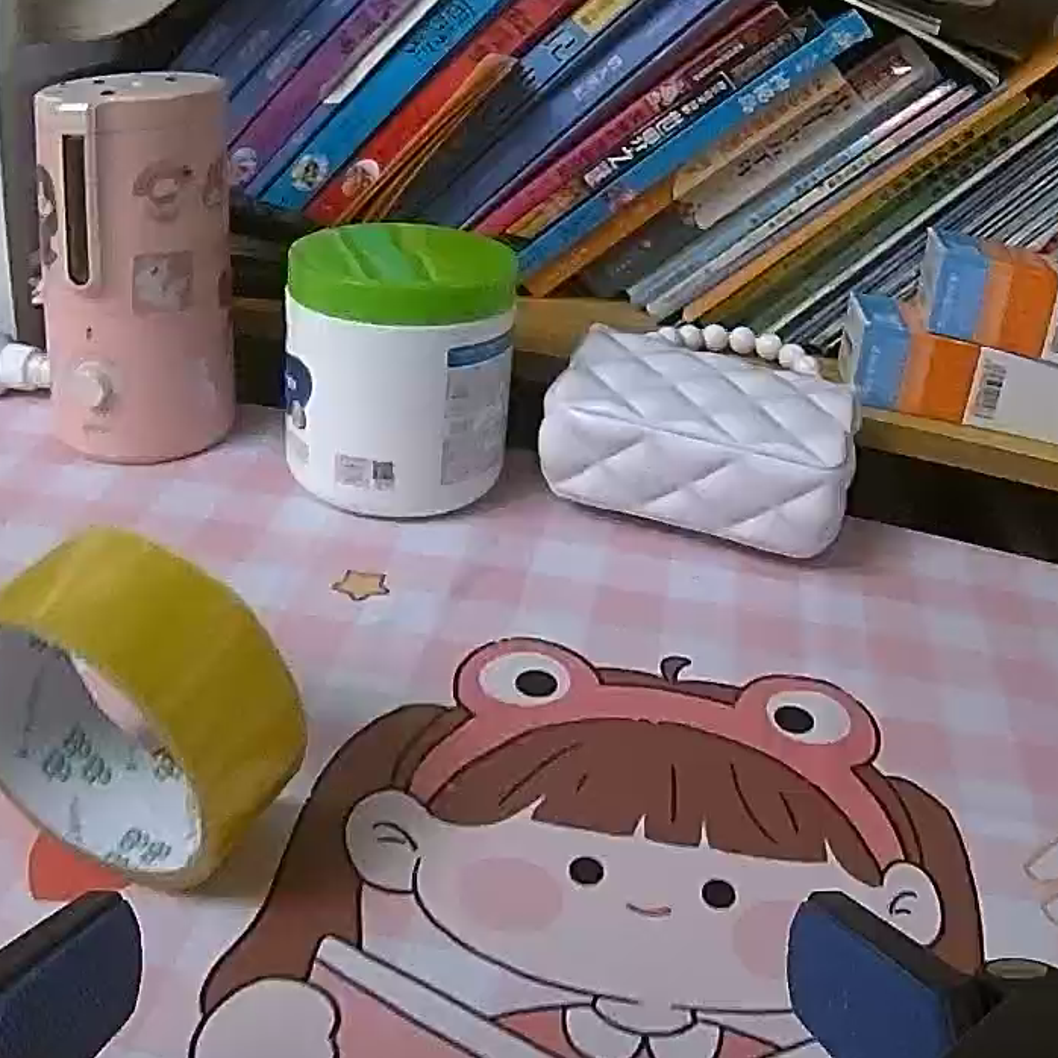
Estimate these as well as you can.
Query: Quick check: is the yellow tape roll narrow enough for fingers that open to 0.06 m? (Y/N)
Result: N
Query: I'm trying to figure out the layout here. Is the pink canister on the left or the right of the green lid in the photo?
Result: left
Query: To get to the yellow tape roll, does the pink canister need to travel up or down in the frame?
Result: down
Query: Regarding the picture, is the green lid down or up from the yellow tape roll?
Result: up
